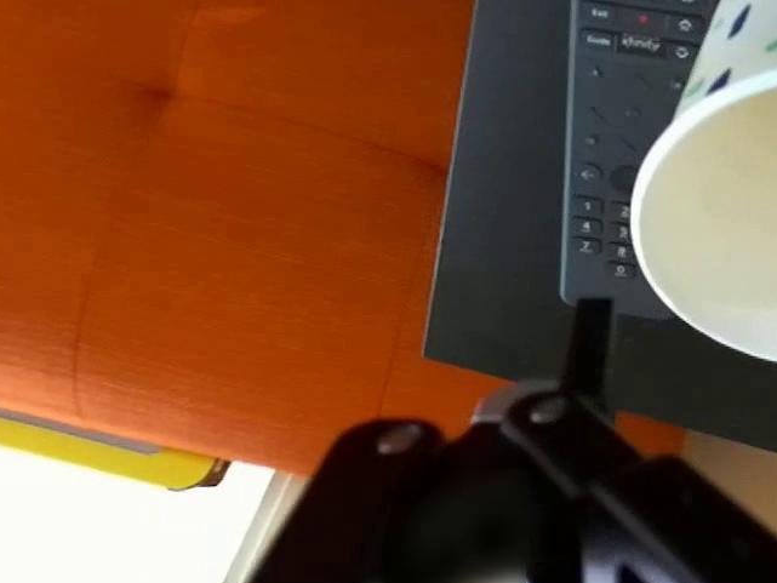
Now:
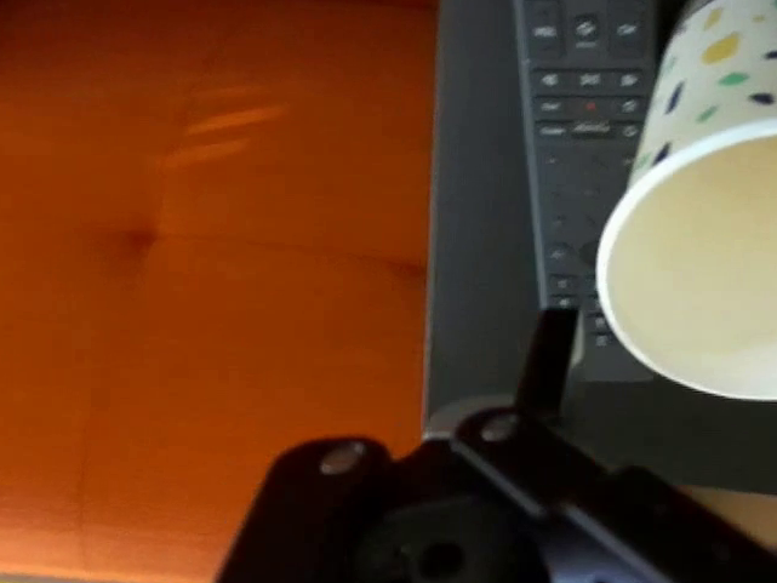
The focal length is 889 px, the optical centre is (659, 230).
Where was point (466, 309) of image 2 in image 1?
[481, 218]
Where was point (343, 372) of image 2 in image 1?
[350, 261]
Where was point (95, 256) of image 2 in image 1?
[113, 108]
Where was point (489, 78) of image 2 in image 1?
out of view
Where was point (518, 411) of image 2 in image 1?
on the gripper
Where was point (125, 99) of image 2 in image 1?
out of view
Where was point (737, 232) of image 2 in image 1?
out of view
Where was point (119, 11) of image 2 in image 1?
out of view
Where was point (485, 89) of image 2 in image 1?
out of view
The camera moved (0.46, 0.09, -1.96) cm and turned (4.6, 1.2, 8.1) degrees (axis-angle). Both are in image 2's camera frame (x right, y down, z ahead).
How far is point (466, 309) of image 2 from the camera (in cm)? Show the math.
Match in image 1: (481, 218)
Lens distortion: small
Without the rotation = (481, 218) rotated by (-4.6, -1.2, -8.1) degrees = (466, 316)
Shift in y = 316 - 309 = 7 px, too small to triangulate
Depth: about 37.6 cm
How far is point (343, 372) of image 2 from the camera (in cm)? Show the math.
Match in image 1: (350, 261)
Lens distortion: small
Without the rotation = (350, 261) rotated by (-4.6, -1.2, -8.1) degrees = (339, 378)
Shift in y = 378 - 372 = 6 px, too small to triangulate
Depth: about 60.0 cm
